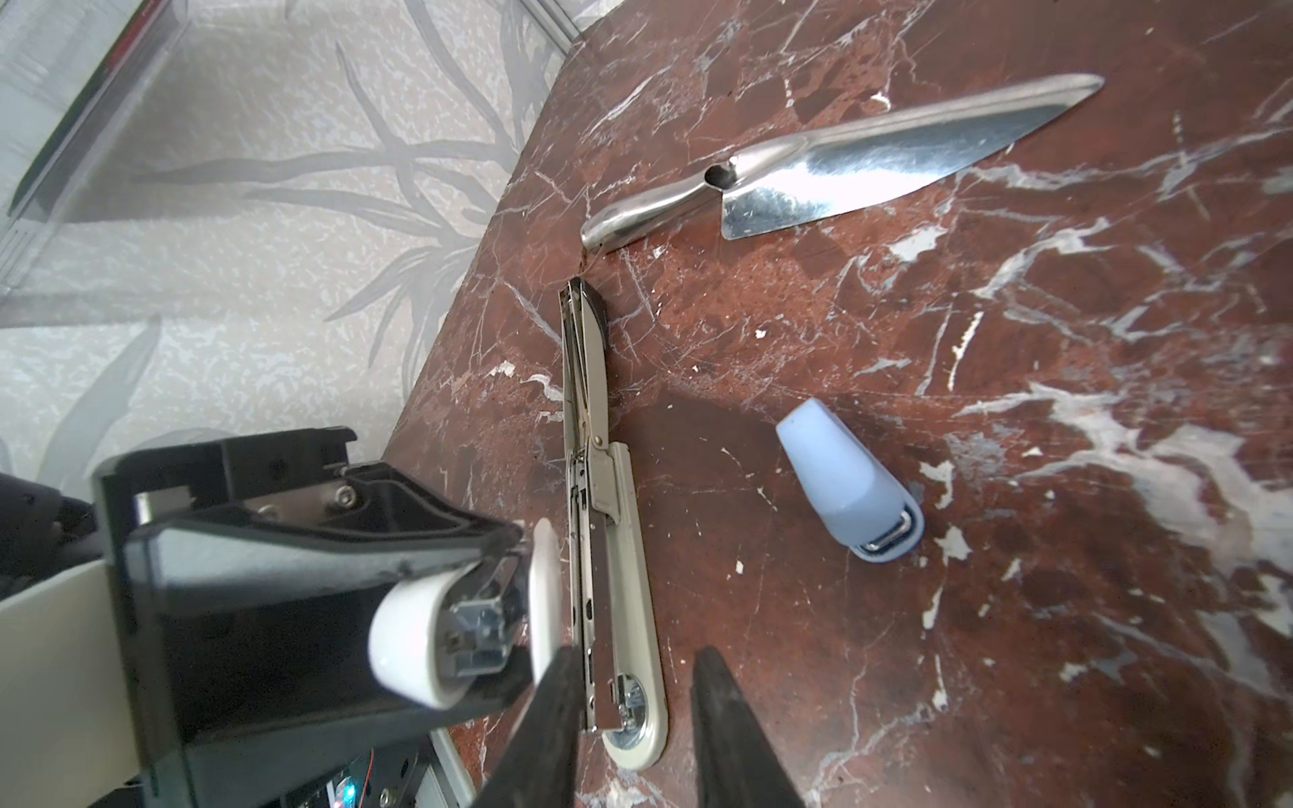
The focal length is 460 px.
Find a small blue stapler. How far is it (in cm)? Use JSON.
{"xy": [847, 482], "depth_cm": 15.3}
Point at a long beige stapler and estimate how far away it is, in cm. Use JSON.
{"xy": [620, 553], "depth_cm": 24.9}
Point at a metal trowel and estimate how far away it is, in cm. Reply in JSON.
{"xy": [874, 153], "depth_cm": 22.3}
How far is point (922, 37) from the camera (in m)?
0.244
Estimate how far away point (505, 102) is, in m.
0.671
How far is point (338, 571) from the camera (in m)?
0.103
